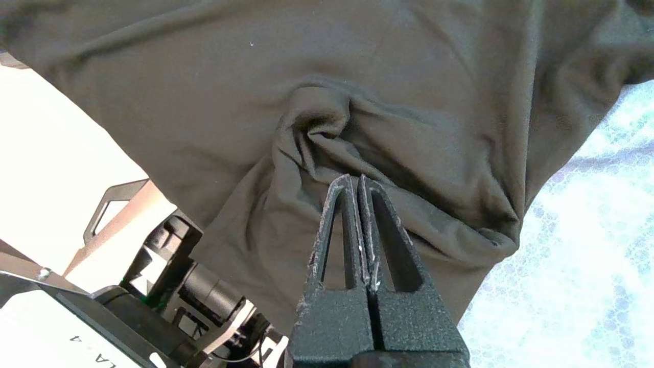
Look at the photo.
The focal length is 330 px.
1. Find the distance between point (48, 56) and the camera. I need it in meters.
About 0.235m
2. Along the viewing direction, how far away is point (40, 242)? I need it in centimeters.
About 69.5cm
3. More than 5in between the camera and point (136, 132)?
Yes
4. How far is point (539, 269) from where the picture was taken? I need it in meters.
About 0.218m
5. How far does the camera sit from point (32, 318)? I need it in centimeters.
About 30.4cm
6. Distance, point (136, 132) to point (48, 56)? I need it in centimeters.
About 9.3cm
